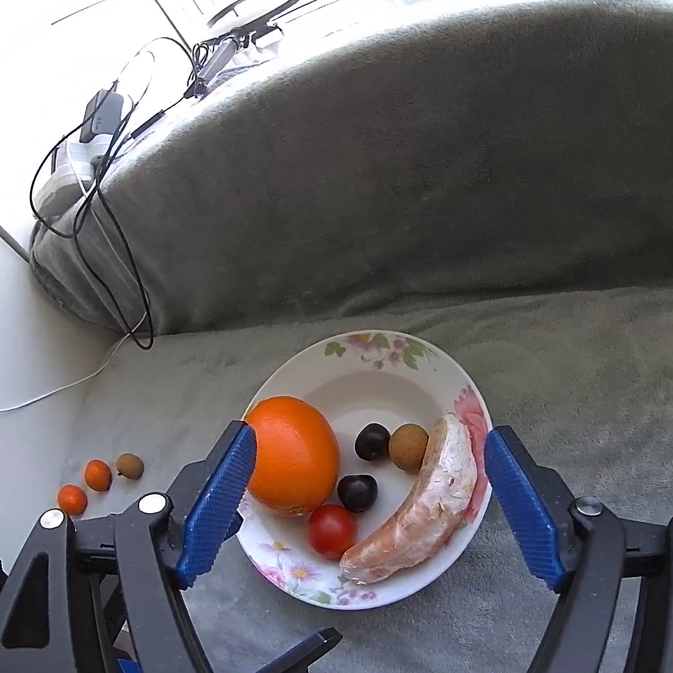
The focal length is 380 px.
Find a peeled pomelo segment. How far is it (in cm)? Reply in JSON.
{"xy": [426, 511], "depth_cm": 16.4}
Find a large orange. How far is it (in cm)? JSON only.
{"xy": [295, 456], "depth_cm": 19.7}
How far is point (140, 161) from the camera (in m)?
0.230
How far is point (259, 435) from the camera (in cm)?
20.4
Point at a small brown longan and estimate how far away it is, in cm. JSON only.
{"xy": [408, 446], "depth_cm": 21.1}
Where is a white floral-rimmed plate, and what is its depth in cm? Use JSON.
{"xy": [365, 346], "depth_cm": 25.8}
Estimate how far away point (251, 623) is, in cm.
19.7
